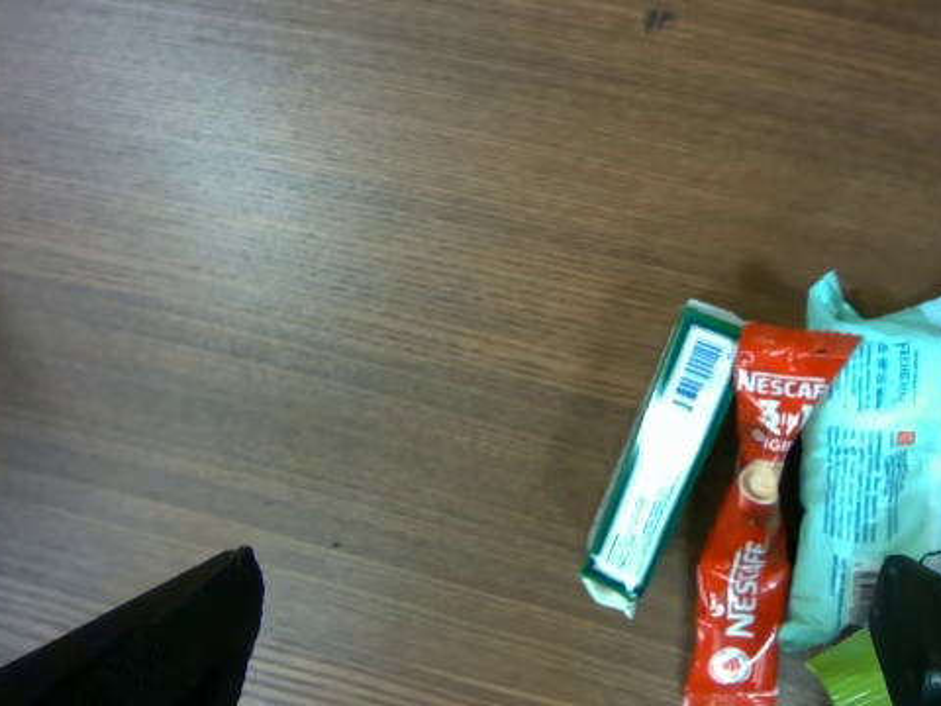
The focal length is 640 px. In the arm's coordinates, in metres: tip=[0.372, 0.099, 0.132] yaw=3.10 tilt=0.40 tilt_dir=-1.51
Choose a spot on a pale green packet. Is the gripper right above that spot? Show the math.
Pale green packet: at (928, 430)
Where the gripper would land: (583, 434)
Gap right in the image ≈ 0.106 m
Gap up in the image ≈ 0.009 m
Image right, in the arm's axes = (cos(yaw), sin(yaw)) = (cos(3.10), sin(3.10)) = (-0.999, 0.042)
Image up, in the arm's axes = (-sin(yaw), cos(yaw)) = (-0.042, -0.999)
Move = gap right · image right + gap up · image up = 0.106 · (-0.999, 0.042) + 0.009 · (-0.042, -0.999) = (-0.106, -0.005) m
New position = tip + move = (0.372, 0.099) + (-0.106, -0.005) = (0.266, 0.094) m
Length of the move = √((-0.106)² + (-0.005)²) = 0.106 m
Lined up (within 0.02 m)? 0.106 ≥ 0.02, so no
